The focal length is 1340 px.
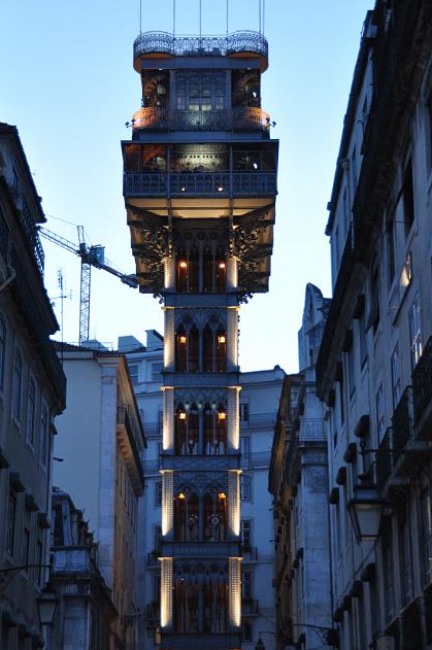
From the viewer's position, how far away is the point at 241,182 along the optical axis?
215ft

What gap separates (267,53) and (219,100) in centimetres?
384

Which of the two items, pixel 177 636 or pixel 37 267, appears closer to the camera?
pixel 37 267

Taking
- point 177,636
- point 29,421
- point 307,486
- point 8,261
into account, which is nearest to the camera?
point 8,261

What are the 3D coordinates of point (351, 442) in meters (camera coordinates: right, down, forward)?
(3.33, 2.89, 32.91)

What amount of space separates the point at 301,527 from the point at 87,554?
27.1 ft

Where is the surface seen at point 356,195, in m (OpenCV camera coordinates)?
(3.03, -2.80, 28.91)

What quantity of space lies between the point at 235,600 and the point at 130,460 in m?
12.7

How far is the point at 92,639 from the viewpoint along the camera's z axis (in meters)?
52.7

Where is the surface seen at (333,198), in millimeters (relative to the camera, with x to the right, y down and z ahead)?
(3283, -3542, 37421)

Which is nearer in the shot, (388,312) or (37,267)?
(388,312)

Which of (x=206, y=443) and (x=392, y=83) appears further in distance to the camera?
(x=206, y=443)

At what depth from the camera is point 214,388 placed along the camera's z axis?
212 feet

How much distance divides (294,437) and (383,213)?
27442 mm

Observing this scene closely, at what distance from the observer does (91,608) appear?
168 ft

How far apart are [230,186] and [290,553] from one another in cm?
1809

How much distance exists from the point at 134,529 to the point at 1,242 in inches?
2071

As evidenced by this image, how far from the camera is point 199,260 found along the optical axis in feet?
220

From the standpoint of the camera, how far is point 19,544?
33.5 meters

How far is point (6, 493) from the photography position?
31.3m

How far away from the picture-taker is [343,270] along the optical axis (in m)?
31.7

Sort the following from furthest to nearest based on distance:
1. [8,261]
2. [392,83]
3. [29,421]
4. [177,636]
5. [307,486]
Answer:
[177,636]
[307,486]
[29,421]
[8,261]
[392,83]

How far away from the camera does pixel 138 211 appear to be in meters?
65.3
